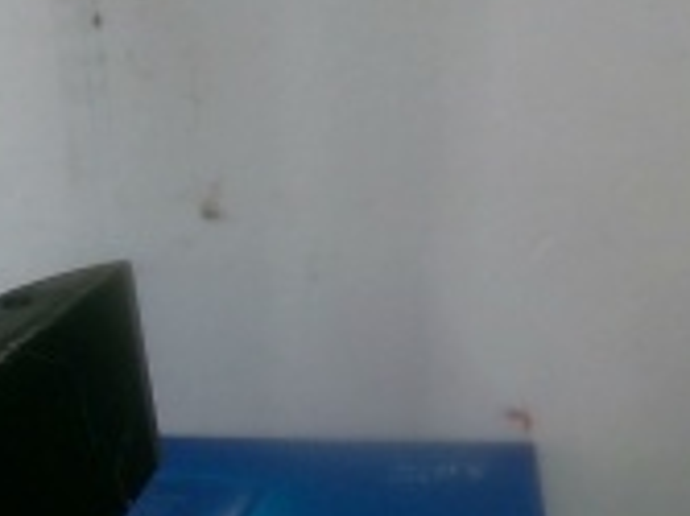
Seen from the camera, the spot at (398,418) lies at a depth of 339 millimeters.
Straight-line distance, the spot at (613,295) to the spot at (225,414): 152 millimeters.
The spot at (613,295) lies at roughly 319 millimeters from the camera.
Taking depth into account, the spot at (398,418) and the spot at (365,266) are 60 millimeters apart.
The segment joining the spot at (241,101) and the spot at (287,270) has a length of 62 millimeters.
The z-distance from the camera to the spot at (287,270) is 335 millimeters.
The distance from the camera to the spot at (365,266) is 331 millimeters.
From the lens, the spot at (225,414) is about 349 millimeters away.
